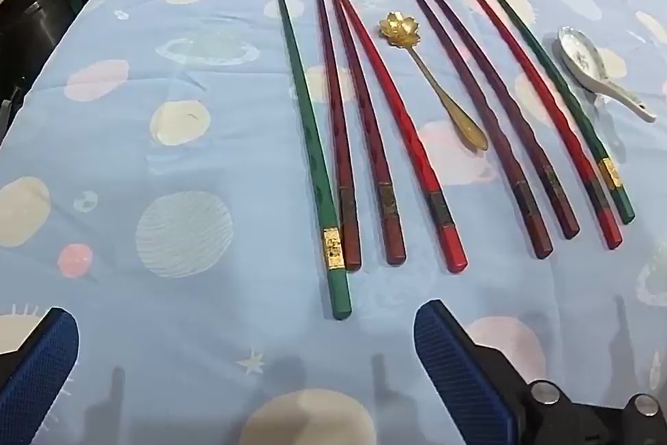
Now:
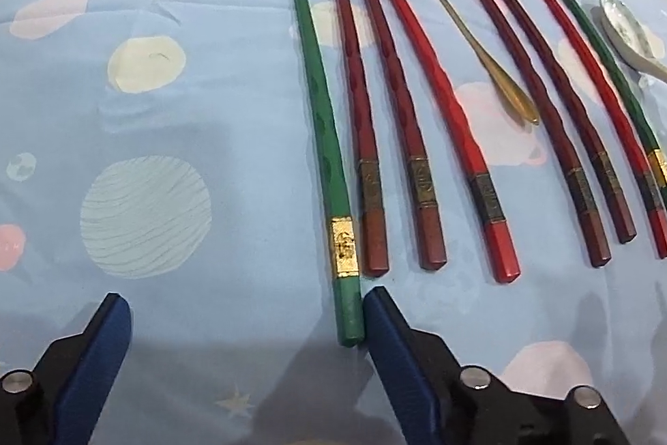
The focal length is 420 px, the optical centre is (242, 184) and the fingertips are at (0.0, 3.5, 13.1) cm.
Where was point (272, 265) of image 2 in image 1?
[278, 263]
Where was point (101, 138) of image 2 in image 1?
[148, 178]
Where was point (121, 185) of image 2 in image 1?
[165, 212]
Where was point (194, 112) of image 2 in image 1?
[219, 158]
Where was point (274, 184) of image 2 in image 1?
[280, 207]
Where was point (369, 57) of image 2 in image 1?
[350, 109]
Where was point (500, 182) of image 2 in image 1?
[452, 197]
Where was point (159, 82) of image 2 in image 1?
[191, 136]
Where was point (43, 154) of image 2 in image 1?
[103, 191]
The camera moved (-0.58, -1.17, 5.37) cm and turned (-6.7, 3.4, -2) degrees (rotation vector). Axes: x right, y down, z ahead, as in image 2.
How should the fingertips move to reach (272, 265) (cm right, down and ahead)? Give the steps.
Match in image 1: (278, 263)
Lens distortion: small
With the camera's turn undone = (278, 263) rotated by (6.7, -3.4, 2) degrees = (251, 214)
Shift in y = 214 − 265 = -51 px
Pixels from centre = 214 − 184 = 30 px
Depth = (focal length × move down − pixels from centre × move ahead) / shift = (420 × (-1.17) − 30 × 5.37) / (-51) = (-491.4 − 161.1) / (-51) = -652.5 / (-51) = 12.8 cm
Right of the camera = (x − centre x) × depth / focal length = (272 − 242) × 12.8 / 420 = 0.9 cm
Down from the camera = (y − centre y) × depth / focal length = (265 − 184) × 12.8 / 420 = 2.5 cm
Offset = (right, down, depth) − fingertips = (0.9, 2.5, 12.8) − (0.0, 3.5, 13.1) = (0.9, -1.0, -0.3) cm
If I closed now, would that point be between the fingertips? maybe
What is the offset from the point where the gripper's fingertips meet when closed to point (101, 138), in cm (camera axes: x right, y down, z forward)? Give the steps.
Match in image 1: (148, 178)
Lens distortion: too large to triangulate
Depth by eye ≈ 15.8 cm
Right of the camera ≈ -5.5 cm
Down from the camera ≈ -1.8 cm
Offset = (right, down, depth) − fingertips = (-5.5, -1.8, 15.8) − (0.0, 3.5, 13.1) = (-5.5, -5.3, 2.7) cm
If I closed now, would that point be between the fingertips? no
